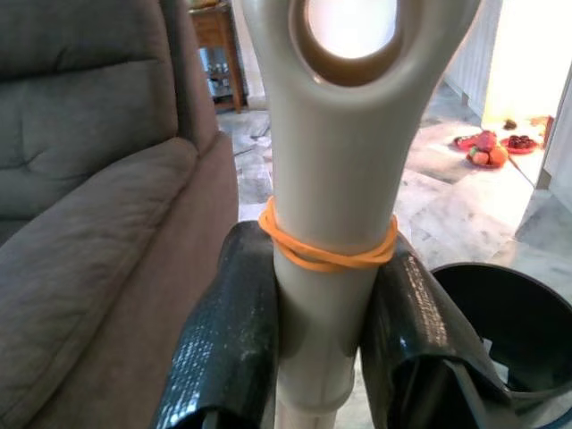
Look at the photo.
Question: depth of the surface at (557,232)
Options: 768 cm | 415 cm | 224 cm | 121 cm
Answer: 121 cm

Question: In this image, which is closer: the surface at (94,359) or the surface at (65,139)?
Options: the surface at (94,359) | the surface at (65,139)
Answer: the surface at (94,359)

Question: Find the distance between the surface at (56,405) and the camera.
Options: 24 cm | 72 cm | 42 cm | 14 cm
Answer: 42 cm

